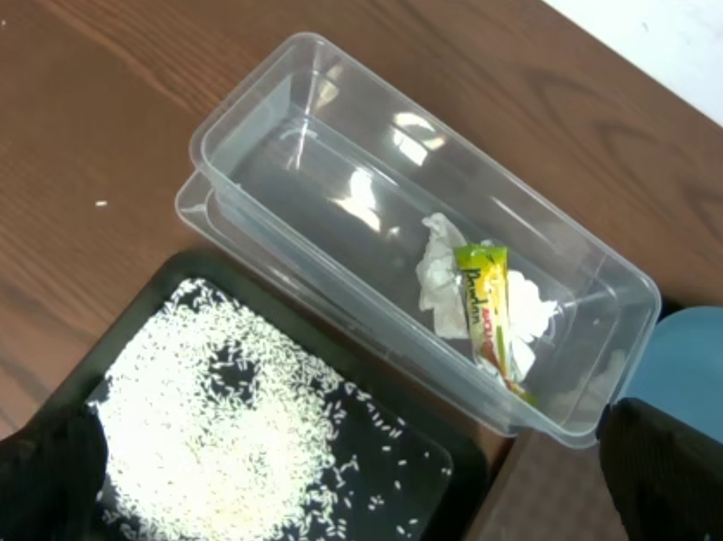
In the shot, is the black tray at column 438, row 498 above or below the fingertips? below
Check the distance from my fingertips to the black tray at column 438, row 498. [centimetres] 35.9 centimeters
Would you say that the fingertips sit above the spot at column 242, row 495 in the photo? yes
